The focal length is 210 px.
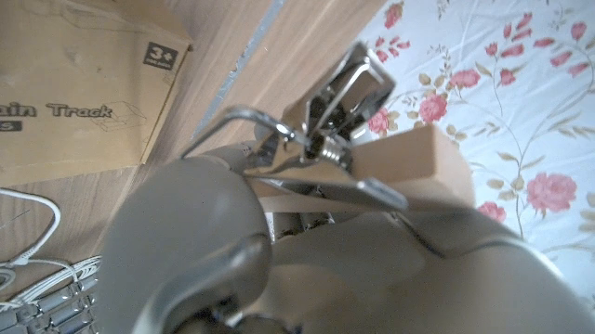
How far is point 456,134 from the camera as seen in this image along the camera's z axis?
0.410 metres

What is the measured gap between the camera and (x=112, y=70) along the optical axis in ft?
0.470

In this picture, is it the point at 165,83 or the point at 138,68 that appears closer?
the point at 138,68

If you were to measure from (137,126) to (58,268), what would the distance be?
0.473 meters

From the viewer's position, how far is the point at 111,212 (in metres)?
0.394

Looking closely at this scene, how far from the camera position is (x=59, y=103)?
13.7 cm

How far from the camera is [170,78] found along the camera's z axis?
0.174 meters

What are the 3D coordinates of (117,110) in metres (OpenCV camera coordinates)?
(-0.141, -0.045, 0.166)

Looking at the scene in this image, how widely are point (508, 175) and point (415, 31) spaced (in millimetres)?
311

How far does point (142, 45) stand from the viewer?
0.472ft

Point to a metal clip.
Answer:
(343, 104)

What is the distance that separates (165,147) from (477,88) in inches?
22.39

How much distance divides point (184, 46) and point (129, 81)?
4.7 centimetres

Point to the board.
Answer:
(414,165)

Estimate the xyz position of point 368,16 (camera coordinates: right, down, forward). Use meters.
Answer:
(0.159, -0.303, 0.436)

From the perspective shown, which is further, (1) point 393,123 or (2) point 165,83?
(1) point 393,123

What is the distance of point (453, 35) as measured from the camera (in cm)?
38.9

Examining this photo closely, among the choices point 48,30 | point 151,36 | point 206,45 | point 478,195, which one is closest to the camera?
point 48,30

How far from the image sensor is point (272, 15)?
27.7 cm
